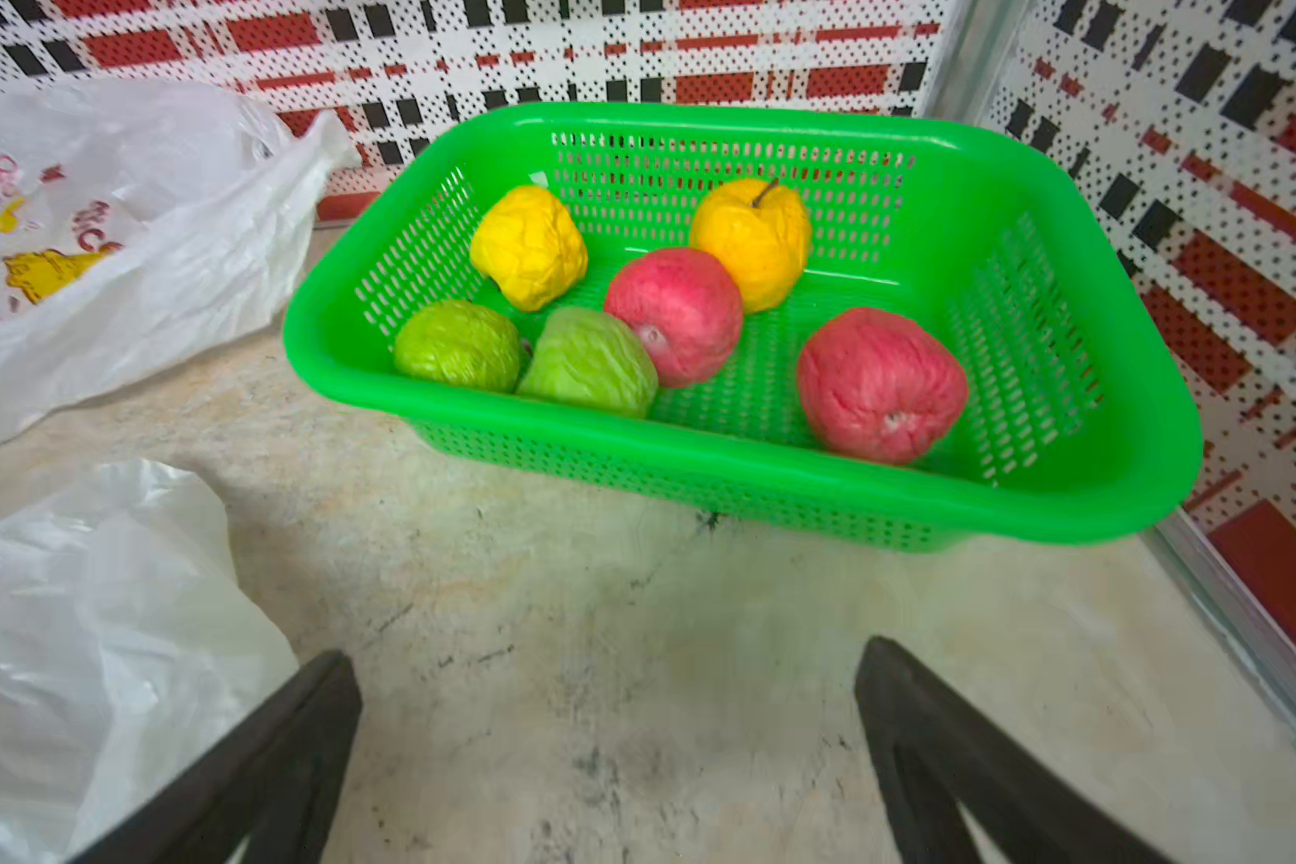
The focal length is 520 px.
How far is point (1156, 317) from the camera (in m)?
0.311
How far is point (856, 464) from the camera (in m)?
0.178
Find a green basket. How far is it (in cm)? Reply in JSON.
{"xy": [954, 227], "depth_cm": 31.8}
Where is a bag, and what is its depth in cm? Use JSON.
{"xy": [93, 233], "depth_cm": 37.3}
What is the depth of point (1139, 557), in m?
0.246
